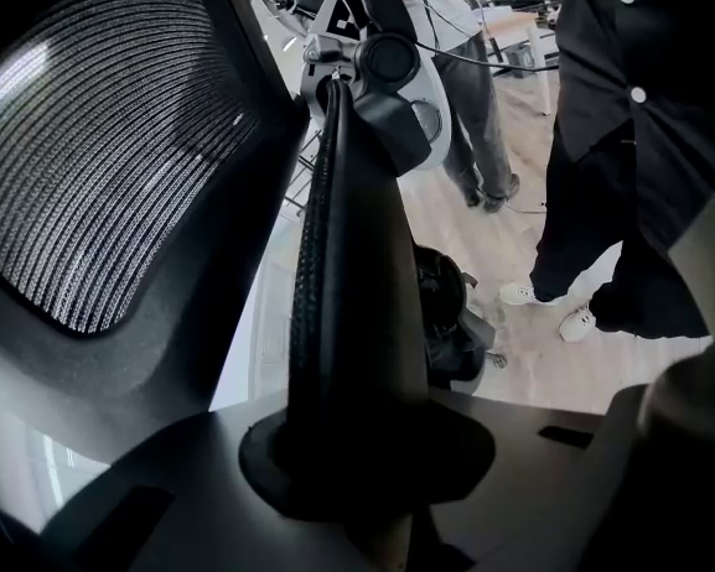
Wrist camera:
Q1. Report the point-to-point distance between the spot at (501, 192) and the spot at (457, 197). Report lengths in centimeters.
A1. 30.6

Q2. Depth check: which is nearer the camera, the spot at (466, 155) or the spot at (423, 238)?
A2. spot at (466, 155)

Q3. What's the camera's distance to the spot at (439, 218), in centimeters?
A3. 103.2

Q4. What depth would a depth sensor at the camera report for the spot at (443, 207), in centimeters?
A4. 103.2

